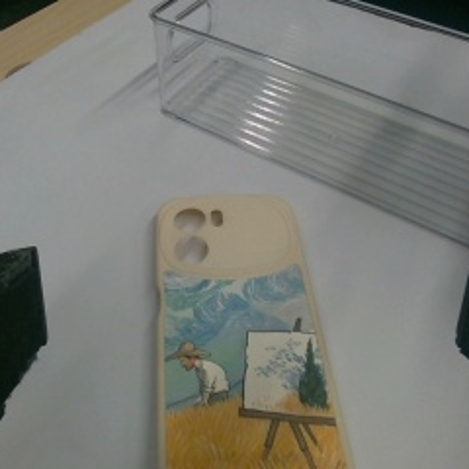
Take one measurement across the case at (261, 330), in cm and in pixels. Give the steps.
True size ≈ 8.0 cm
Edge pixels: (157, 332), (322, 330)
Size in pixels = √((322 − 157)² + (332 − 330)²) = 165 px
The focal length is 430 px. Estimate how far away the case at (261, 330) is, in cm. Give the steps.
Depth = focal length × true size ÷ size in pixels = 430 × 8.0 ÷ 165 = 20.8 cm
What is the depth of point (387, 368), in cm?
21.0
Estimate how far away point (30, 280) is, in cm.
8.0
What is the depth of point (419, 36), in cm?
40.1
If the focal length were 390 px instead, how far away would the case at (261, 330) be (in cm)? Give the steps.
Depth = focal length × true size ÷ size in pixels = 390 × 8.0 ÷ 165 = 18.9 cm
